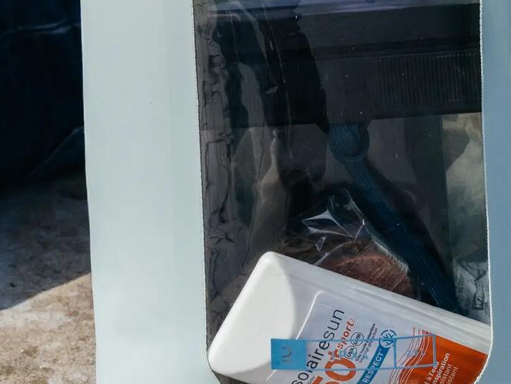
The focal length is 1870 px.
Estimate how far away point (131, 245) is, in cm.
62.7
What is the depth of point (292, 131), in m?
0.62
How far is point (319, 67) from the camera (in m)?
0.62
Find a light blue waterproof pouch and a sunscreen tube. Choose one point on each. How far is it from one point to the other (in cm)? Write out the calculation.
Light blue waterproof pouch: at (324, 147), depth ≈ 62.6 cm
Sunscreen tube: at (345, 342), depth ≈ 60.7 cm
Offset across the image ≈ 6.2 cm
Depth offset = 62.6 − 60.7 = 1.9 cm
Total distance = √(offset across the image² + depth offset²) = √(6.2² + 1.9²) = 6.5 cm
